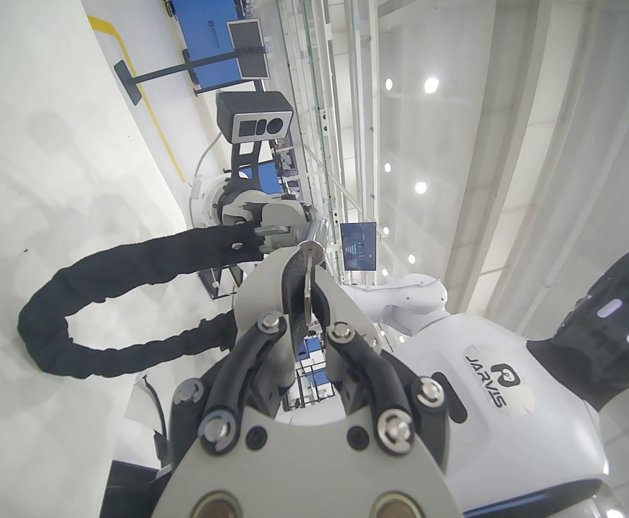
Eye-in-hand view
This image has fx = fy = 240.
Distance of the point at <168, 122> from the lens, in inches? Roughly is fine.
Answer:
102
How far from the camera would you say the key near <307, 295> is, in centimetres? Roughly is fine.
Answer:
11
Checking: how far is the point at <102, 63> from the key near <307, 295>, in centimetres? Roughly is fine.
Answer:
57
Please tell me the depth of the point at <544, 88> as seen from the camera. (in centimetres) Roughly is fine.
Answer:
326
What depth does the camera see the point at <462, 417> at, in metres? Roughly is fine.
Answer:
0.30
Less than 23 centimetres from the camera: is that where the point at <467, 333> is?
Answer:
No
